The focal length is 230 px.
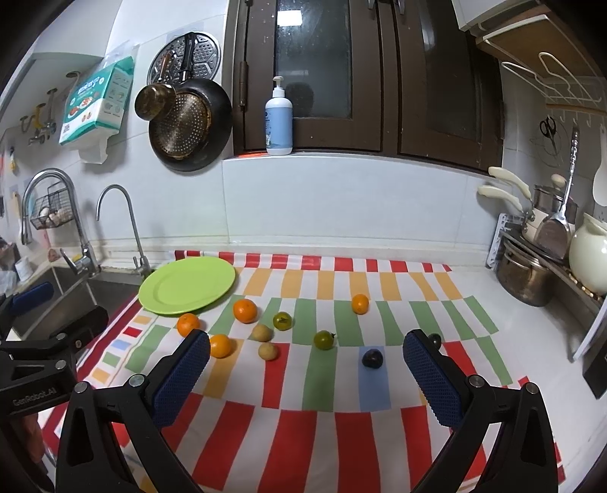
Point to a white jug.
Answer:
(588,250)

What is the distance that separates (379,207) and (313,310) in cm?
27.8

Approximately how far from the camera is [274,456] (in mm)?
176

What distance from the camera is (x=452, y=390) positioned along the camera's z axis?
2.38 inches

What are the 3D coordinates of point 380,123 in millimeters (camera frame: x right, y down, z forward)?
(176, -330, 472)

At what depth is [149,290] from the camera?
41.0cm

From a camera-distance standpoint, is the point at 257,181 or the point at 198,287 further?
the point at 257,181

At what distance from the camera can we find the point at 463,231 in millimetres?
515

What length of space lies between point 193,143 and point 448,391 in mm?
541

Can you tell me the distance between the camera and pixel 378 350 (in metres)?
0.288

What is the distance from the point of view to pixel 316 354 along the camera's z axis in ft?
1.016

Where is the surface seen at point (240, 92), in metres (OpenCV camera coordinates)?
(-0.160, -0.404, 0.435)

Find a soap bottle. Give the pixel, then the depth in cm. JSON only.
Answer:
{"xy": [279, 121], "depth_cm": 43.0}

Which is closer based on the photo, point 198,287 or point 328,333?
point 328,333

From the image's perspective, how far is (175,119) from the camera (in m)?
0.377

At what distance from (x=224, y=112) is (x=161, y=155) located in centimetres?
18.1

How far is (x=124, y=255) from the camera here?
1.865ft

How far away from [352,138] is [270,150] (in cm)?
19.7

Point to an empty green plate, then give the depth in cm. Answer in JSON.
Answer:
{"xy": [188, 285], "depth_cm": 44.9}

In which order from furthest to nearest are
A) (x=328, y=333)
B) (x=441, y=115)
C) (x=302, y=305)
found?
(x=441, y=115) > (x=302, y=305) > (x=328, y=333)
